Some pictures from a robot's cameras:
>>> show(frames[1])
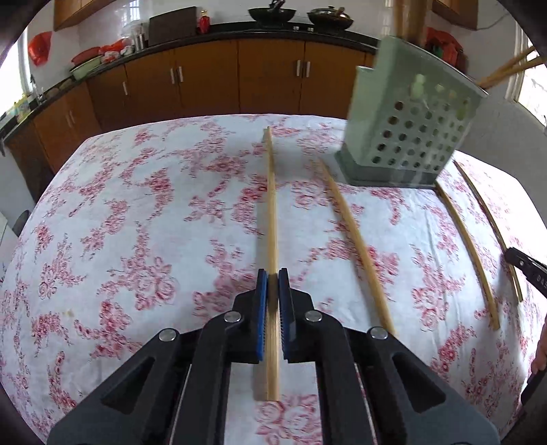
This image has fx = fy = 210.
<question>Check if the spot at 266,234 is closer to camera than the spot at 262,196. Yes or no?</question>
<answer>Yes</answer>
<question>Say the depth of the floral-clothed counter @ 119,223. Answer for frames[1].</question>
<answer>149 mm</answer>
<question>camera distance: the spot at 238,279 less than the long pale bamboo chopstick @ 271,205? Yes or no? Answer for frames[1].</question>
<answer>Yes</answer>
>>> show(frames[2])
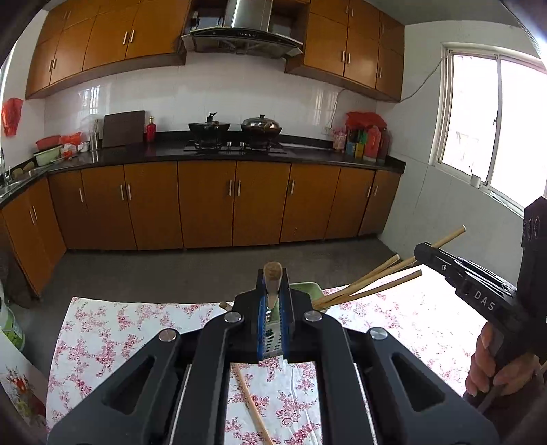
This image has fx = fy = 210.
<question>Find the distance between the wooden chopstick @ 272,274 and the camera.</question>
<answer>112 mm</answer>
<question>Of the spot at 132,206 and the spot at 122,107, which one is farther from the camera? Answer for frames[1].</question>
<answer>The spot at 122,107</answer>
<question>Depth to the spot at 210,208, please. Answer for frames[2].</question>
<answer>1382 mm</answer>
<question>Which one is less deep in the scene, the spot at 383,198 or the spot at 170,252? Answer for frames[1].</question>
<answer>The spot at 170,252</answer>
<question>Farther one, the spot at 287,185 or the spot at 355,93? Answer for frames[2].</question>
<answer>The spot at 355,93</answer>
